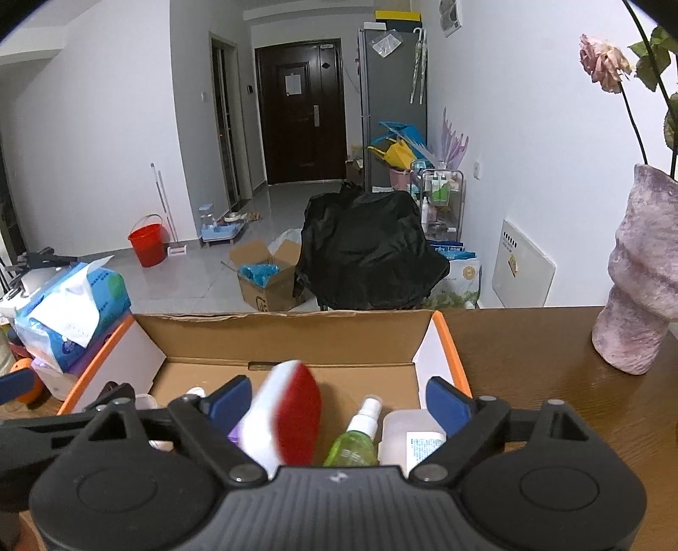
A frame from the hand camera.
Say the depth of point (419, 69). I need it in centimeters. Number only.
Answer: 203.1
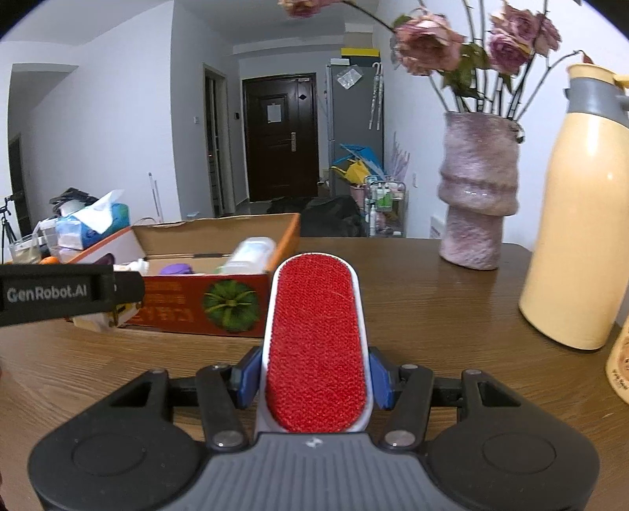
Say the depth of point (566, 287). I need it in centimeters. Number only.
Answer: 22.3
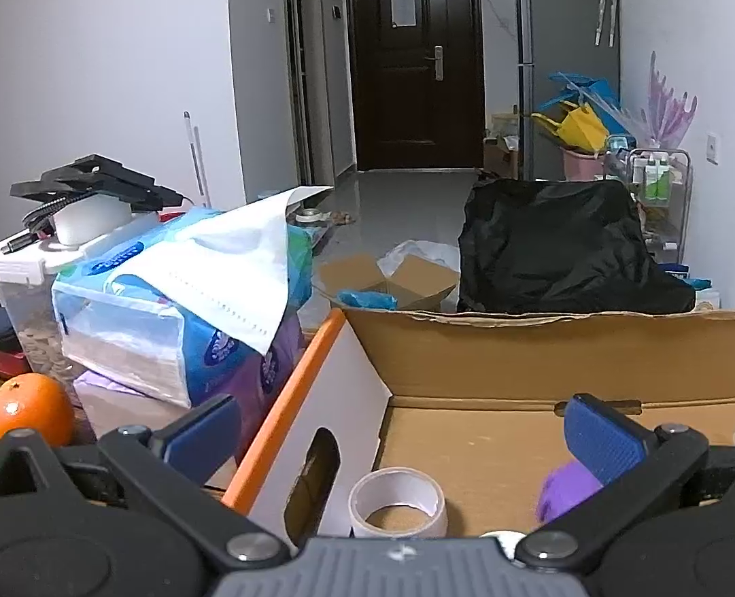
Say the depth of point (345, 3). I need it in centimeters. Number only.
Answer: 397.2
